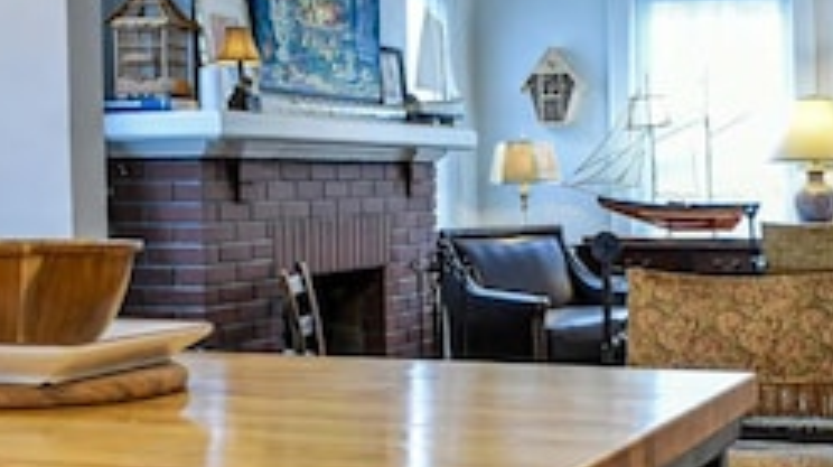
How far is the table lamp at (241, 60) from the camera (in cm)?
558.6
